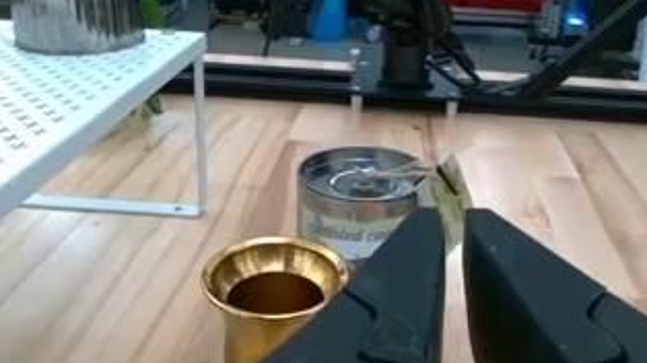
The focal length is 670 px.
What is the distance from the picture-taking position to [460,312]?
1.330ft

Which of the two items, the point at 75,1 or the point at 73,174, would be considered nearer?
the point at 75,1

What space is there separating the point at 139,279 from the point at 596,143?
46.8 centimetres

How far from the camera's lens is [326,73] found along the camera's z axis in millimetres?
810

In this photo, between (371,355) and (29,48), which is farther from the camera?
(29,48)

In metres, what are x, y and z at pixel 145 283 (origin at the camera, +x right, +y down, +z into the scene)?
(-0.110, 0.063, 0.437)

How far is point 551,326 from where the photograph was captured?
0.07 meters

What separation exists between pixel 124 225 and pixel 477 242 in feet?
1.46

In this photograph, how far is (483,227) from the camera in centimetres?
9.5

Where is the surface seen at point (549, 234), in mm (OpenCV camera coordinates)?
(171, 40, 495)

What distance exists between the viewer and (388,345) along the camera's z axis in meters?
0.06

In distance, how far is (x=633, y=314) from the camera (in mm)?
67

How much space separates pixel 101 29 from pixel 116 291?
0.518ft

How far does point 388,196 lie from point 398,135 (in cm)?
34.0

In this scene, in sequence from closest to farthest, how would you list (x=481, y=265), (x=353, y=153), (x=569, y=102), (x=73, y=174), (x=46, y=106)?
(x=481, y=265) → (x=46, y=106) → (x=353, y=153) → (x=73, y=174) → (x=569, y=102)

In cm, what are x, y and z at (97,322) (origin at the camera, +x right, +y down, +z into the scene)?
(-12.6, 7.9, 40.0)

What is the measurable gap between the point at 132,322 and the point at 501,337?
0.35m

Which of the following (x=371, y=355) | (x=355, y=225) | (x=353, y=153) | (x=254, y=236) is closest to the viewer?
(x=371, y=355)

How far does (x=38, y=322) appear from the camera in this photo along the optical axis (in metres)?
0.40

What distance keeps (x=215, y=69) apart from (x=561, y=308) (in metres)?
0.76

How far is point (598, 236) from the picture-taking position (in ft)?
1.61

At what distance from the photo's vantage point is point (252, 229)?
50.0 cm

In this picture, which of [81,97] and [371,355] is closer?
[371,355]
